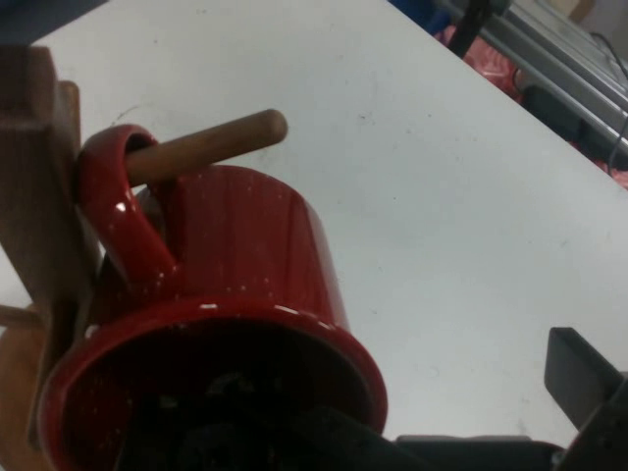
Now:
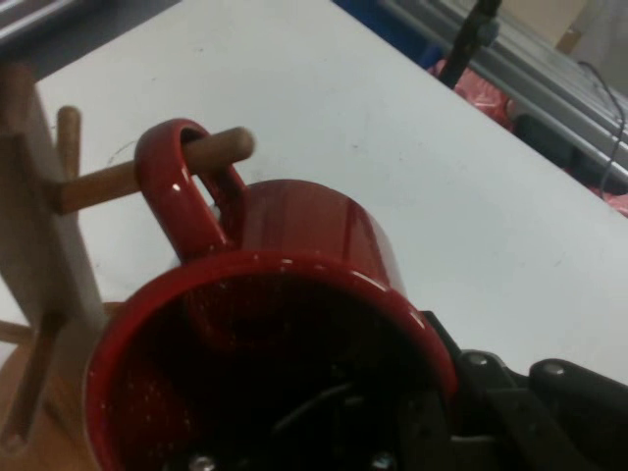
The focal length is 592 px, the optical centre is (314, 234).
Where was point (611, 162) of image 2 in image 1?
[621, 138]
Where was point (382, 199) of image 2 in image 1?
[389, 172]
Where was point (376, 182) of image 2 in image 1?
[384, 154]
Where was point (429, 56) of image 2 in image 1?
[437, 21]
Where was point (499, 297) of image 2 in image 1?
[505, 274]
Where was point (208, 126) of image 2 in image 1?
[213, 92]
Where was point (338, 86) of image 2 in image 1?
[346, 54]
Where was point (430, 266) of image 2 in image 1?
[436, 242]
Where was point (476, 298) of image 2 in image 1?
[481, 275]
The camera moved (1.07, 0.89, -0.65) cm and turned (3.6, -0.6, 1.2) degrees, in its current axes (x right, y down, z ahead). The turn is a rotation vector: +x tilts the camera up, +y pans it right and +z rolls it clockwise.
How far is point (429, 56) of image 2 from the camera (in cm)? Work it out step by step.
Same point in image 1: (437, 21)
Lens distortion: small
Without the rotation = (437, 21) rotated by (-3.6, 0.6, -1.2) degrees = (437, 59)
Shift in x = 437 - 429 = 8 px, too small to triangulate
Depth by eye ~ 80.1 cm
